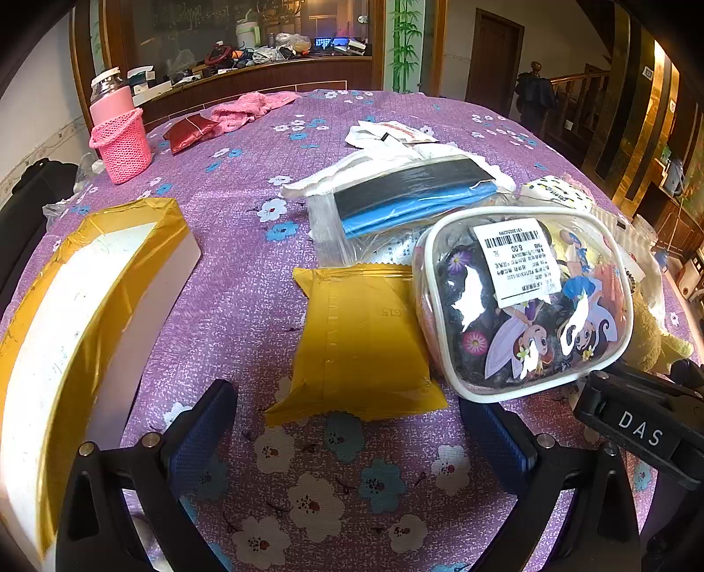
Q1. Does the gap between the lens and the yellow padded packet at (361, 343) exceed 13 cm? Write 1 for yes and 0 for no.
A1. 0

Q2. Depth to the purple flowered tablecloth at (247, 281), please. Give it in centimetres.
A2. 14.4 cm

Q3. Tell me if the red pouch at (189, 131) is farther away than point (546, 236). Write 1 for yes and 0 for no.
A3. 1

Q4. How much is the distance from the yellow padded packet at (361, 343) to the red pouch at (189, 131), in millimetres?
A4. 427 mm

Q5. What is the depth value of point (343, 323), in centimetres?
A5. 9.8 cm

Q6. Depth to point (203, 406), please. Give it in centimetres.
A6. 8.3 cm

